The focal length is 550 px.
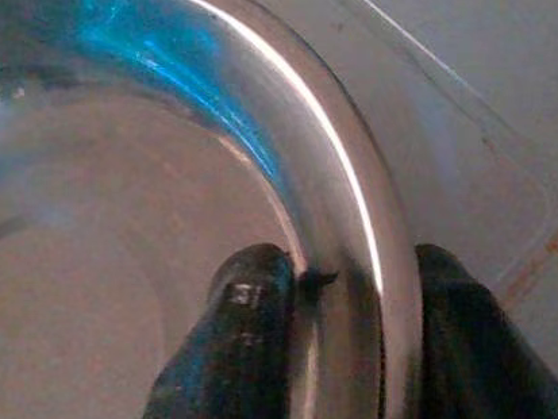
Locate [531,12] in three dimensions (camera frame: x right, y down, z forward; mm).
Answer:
(55, -43, 120)

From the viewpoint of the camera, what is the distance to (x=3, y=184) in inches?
5.46

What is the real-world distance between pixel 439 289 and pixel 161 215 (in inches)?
2.75

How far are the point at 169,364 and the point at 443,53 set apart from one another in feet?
0.30

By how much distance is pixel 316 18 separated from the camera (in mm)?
132

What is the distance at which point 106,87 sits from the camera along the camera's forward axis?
132 mm

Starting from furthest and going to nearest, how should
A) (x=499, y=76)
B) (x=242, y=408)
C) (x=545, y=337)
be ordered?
(x=499, y=76)
(x=545, y=337)
(x=242, y=408)

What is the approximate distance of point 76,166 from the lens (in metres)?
0.13

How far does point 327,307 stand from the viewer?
0.09m

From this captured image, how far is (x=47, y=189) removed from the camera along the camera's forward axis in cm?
13.5

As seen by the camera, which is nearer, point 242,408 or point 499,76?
point 242,408

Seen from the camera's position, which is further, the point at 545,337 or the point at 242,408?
the point at 545,337

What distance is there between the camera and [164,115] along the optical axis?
12.9 cm

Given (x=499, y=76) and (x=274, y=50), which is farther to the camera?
(x=499, y=76)

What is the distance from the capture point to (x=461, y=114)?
115 millimetres

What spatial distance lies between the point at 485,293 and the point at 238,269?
3.5cm

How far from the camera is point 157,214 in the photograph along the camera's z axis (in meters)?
0.12

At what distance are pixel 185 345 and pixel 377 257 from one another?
0.03m

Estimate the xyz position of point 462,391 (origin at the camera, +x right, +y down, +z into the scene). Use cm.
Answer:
(2.1, 2.1, 6.2)

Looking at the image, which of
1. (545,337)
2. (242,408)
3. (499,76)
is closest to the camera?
(242,408)

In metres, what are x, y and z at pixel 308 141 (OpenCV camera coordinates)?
(0.005, -0.012, 0.095)

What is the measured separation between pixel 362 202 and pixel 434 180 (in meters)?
0.03

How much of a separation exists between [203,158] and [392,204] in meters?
0.05
